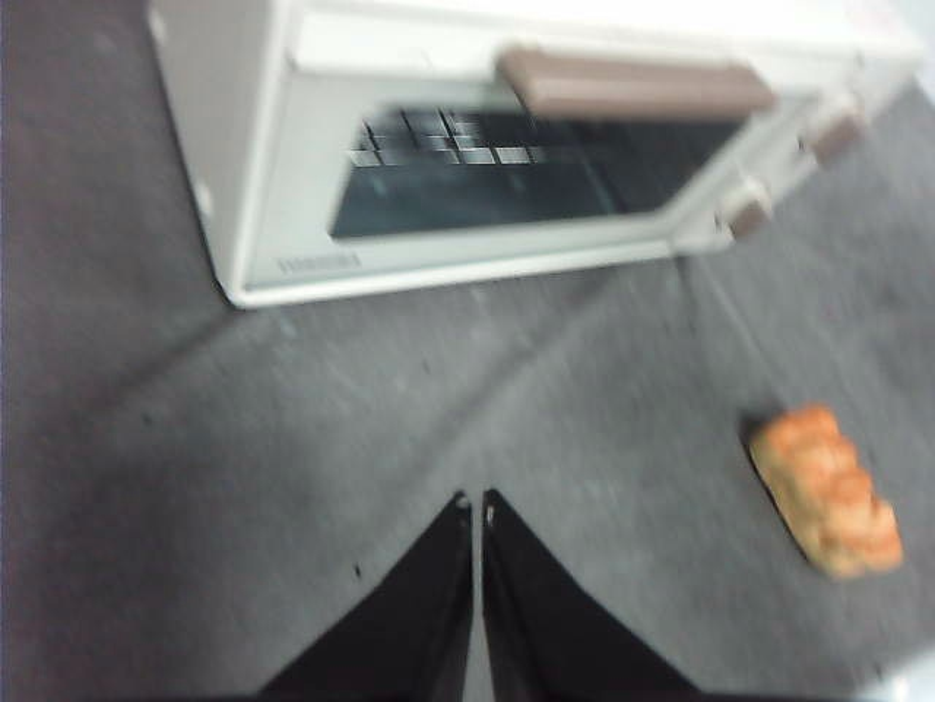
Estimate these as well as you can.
In order to align with the bread, should the arm translate left or right? -> right
Please tell me how far I should go up or down in the gripper frame to center on the bread. No need to be exact. Don't use digits. -> fifteen centimetres down
Along the gripper's pointing direction, how far is the fingertip plane from the bread? No need to be exact. Don't use digits. -> twenty-three centimetres
